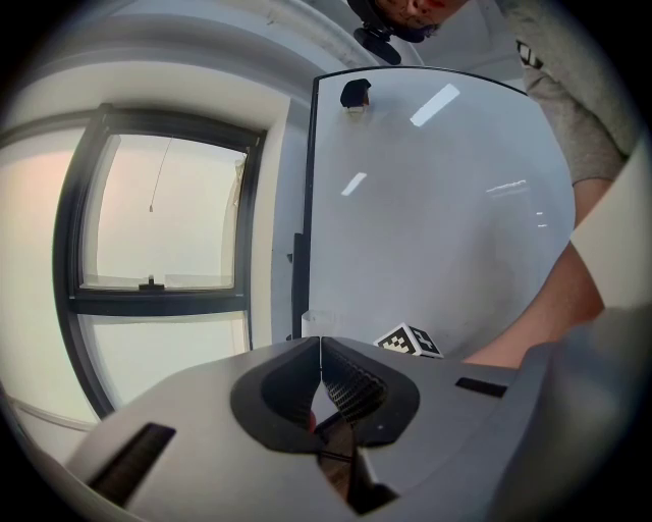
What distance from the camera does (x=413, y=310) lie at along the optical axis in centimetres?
26.9

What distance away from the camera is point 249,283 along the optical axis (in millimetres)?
653

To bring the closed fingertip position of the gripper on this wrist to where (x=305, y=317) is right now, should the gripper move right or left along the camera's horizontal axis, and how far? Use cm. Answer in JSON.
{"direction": "left", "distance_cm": 4.9}

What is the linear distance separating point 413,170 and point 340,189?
159 mm

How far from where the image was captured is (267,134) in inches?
26.43

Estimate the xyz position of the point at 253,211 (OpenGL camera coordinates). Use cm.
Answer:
(-33.7, 23.8, -66.7)

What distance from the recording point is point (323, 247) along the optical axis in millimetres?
336

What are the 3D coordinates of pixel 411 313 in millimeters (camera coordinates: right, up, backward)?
(169, -101, -270)

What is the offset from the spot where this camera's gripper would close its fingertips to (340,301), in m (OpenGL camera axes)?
(0.026, -0.030, -0.209)

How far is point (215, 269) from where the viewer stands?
2.133 ft

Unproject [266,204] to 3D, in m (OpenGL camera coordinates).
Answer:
(-0.221, 0.218, -0.541)

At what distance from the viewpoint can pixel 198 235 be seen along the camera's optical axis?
59.8 centimetres

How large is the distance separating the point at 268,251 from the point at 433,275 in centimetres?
46.7

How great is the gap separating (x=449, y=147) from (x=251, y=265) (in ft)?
2.55

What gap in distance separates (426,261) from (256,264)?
1.900ft

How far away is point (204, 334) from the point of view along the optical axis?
0.59 meters

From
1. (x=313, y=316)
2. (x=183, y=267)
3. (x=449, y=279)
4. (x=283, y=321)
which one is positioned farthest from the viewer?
(x=183, y=267)

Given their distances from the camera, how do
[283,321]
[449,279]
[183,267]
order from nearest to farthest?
[449,279]
[283,321]
[183,267]

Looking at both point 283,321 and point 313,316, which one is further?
point 283,321

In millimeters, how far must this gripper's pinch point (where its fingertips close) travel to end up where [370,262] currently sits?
212

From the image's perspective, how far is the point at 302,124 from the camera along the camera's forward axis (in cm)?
39.0

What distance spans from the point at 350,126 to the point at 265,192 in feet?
1.33

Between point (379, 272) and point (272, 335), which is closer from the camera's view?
point (379, 272)

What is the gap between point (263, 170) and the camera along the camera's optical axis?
0.62m

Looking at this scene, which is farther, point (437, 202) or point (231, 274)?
point (231, 274)

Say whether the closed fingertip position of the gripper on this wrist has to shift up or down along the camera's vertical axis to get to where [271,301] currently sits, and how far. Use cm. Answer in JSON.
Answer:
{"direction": "down", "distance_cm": 7.1}

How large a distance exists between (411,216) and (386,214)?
1.90 inches
